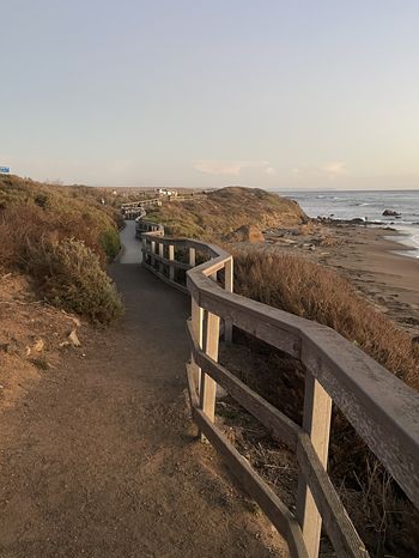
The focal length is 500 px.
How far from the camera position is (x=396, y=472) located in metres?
1.16

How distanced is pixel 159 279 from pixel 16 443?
8.45 meters

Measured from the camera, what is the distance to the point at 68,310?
756cm

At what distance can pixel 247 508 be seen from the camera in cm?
301

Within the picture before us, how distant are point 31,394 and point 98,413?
0.81 m

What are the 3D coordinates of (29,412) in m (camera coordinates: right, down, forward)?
(-1.61, 1.20, 4.50)

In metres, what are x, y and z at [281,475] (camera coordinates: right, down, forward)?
(0.55, 1.50, 3.70)

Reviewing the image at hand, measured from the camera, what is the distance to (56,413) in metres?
4.53

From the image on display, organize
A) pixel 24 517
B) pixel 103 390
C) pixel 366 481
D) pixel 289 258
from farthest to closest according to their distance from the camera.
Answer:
pixel 289 258 > pixel 103 390 > pixel 366 481 > pixel 24 517

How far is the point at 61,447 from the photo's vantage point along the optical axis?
3868 mm

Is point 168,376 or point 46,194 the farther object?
point 46,194

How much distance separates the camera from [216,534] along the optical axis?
2.75 meters

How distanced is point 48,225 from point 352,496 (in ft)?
28.7

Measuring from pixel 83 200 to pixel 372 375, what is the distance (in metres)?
28.5

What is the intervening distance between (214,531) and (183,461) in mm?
854

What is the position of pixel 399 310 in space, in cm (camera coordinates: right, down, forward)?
(469, 78, 1216)

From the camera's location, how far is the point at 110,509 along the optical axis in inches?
119

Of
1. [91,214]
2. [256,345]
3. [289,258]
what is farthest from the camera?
[91,214]

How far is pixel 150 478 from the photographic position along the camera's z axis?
133 inches

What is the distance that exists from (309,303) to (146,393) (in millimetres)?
2565

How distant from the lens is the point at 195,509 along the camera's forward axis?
9.84 ft

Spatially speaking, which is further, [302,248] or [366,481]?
[302,248]

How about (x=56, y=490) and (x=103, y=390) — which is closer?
(x=56, y=490)
